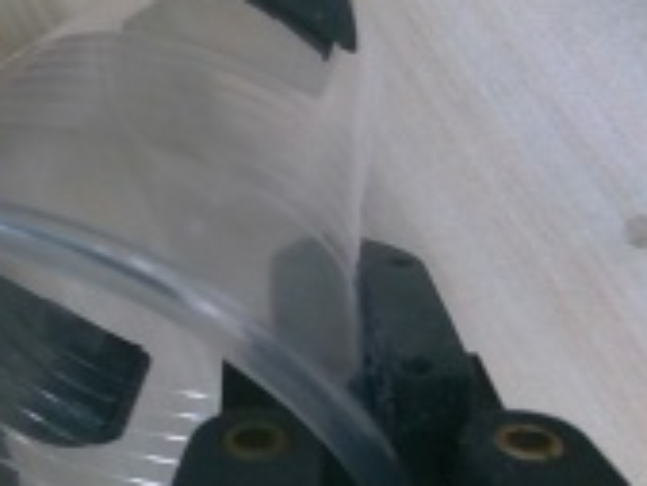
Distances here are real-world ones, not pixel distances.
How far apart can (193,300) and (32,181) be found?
22 mm

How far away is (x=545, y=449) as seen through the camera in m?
0.072

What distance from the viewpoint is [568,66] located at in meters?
0.177

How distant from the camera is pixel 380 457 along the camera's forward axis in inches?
3.10

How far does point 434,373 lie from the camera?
8.1cm

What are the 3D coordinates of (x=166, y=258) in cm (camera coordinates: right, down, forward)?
(-1.5, 0.1, 7.8)

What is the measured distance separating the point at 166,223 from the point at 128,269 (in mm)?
11

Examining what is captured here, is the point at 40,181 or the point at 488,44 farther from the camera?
the point at 488,44

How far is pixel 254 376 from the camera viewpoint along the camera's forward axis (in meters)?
0.077

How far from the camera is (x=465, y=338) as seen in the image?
0.171 m

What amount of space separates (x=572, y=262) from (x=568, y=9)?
5.5 cm

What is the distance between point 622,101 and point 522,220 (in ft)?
0.100

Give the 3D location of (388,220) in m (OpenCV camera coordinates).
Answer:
(0.014, -0.005, 0.183)

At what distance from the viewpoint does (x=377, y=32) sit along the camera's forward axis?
0.642 ft

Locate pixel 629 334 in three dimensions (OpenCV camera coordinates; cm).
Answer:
(5.7, 1.7, 16.0)

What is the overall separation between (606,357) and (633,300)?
12mm

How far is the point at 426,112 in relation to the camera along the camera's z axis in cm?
18.6

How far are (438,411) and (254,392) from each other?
0.058 ft

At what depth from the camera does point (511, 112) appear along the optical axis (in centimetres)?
17.9

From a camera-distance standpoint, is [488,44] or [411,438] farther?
[488,44]
